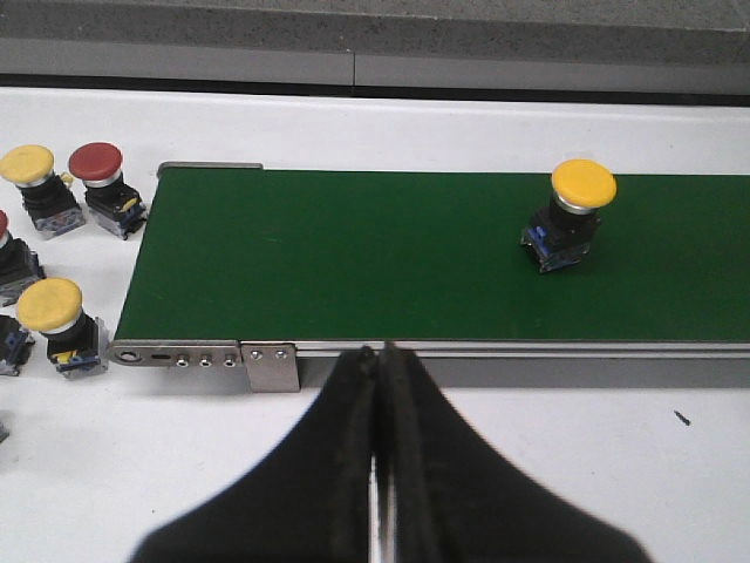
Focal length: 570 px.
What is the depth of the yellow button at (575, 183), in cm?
33.5
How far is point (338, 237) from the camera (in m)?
0.41
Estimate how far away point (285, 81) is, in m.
0.60
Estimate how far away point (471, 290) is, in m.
0.38
